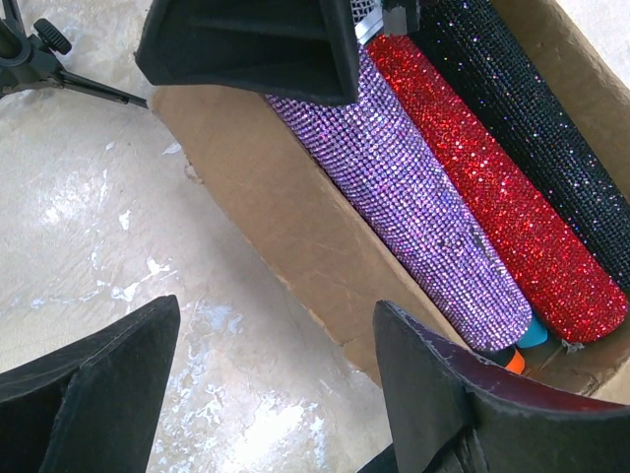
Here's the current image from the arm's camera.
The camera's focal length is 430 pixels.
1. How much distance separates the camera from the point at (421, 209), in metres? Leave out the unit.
0.178
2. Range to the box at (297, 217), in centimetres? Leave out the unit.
19.0
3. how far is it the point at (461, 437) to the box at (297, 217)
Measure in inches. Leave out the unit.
5.1
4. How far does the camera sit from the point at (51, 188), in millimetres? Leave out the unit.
272
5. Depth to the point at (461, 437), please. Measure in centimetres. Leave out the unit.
7.3
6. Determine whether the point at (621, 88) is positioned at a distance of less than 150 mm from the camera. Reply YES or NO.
NO
